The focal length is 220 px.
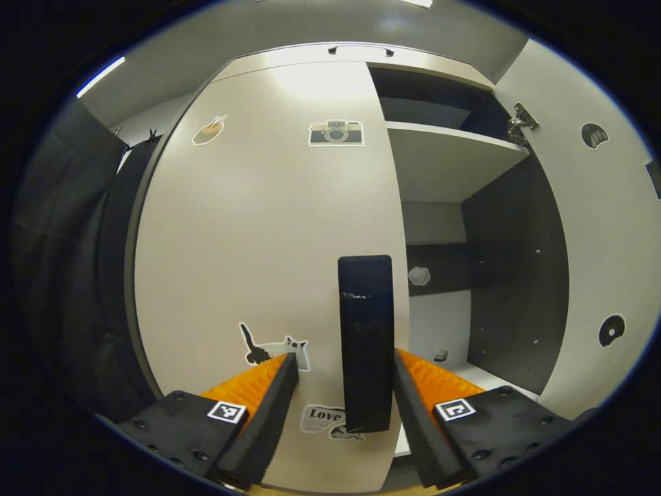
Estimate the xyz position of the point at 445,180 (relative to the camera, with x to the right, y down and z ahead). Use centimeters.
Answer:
(21.7, -14.7, 36.1)

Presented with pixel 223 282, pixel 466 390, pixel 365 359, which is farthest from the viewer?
pixel 223 282

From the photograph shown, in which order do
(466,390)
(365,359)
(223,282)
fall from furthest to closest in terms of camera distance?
1. (223,282)
2. (365,359)
3. (466,390)

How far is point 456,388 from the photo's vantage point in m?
0.070

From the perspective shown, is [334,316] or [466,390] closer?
[466,390]

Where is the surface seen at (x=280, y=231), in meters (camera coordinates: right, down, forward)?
(-0.038, -0.014, 0.163)

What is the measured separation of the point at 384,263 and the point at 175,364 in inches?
8.43

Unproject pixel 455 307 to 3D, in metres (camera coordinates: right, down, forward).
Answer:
(0.264, 0.143, 0.397)

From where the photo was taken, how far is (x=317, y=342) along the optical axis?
0.478 feet

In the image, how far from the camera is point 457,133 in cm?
22.8

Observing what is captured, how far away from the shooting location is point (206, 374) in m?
0.141

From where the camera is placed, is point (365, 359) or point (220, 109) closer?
point (365, 359)

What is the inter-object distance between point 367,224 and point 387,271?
0.052 meters

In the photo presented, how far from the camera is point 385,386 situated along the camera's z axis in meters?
0.108

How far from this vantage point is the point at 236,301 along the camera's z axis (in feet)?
0.503

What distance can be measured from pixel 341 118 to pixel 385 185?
0.098m

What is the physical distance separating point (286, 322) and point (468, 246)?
1.414 feet

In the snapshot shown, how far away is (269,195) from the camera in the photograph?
0.555 ft

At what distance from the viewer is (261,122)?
7.45 inches

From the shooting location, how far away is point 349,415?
4.17 inches

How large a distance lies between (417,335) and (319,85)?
511mm

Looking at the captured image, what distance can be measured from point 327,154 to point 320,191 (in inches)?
1.68

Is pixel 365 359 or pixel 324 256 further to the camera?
pixel 324 256
